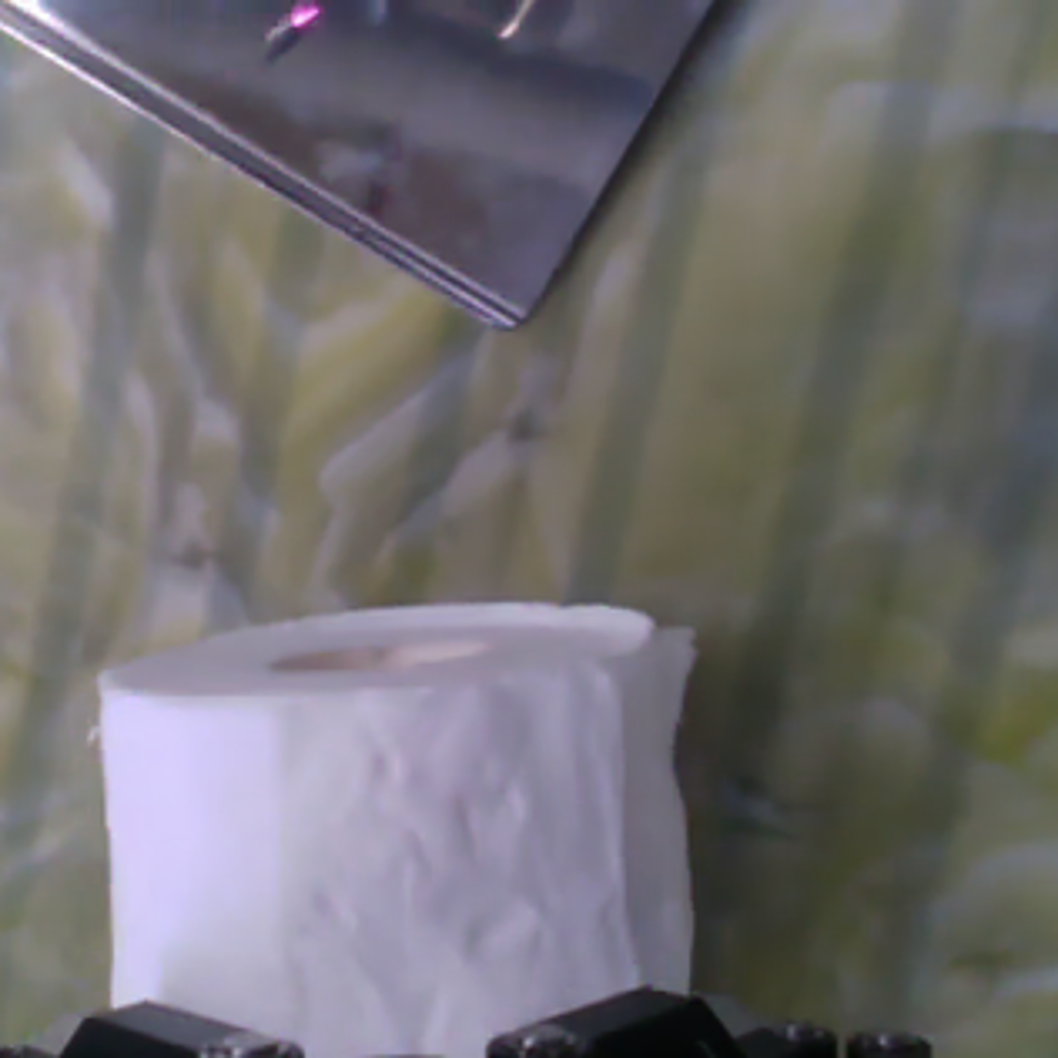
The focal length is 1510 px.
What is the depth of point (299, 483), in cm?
33.9
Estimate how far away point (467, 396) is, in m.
0.330
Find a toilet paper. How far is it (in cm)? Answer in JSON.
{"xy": [400, 825], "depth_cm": 23.8}
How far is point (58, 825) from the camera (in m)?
0.357
